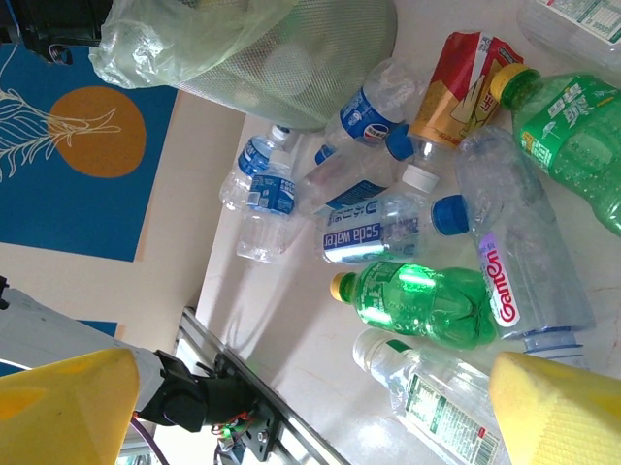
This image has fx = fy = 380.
What move in the plane perpendicular to the gripper's axis makes the tool tip face the green label at column 546, row 133 head-on? No need to be exact. 15 centimetres to the right and 2 centimetres up to line up with the green label at column 546, row 133.
Could you work out how far sideways the hand has to go to line up with the green bottle at column 402, row 299? No need to be exact. Looks like 7 centimetres to the right.
fingertips to the white cap at column 414, row 176 under 64 centimetres? yep
